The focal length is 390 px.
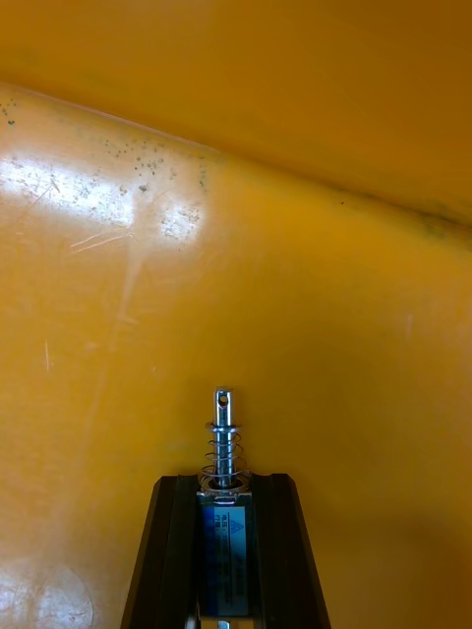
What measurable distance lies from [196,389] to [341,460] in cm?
4.4

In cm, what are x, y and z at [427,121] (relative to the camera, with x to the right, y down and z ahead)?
(5.4, -4.9, 10.2)

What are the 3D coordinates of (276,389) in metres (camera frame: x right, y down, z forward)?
(0.014, 0.023, 0.104)

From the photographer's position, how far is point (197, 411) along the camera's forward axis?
0.104m

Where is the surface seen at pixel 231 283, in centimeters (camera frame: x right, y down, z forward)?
(0.1, -0.6, 10.3)

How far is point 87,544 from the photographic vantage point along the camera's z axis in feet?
0.341

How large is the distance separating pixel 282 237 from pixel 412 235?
3.6 cm

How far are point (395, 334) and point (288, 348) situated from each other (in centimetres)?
3.0

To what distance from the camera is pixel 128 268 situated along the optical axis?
4.03 inches

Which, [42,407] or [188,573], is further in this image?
[42,407]

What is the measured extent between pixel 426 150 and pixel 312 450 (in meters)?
0.087

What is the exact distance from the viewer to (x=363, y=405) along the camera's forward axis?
10.5 centimetres

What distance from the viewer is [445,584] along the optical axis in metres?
0.107

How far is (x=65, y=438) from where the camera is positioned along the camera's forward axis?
103 mm

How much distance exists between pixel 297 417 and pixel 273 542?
1.31 inches

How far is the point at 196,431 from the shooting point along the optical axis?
104 mm

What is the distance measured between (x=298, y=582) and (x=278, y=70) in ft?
0.383

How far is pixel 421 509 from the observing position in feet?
0.350

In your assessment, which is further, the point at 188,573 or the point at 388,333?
the point at 388,333

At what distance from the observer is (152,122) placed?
0.101 metres
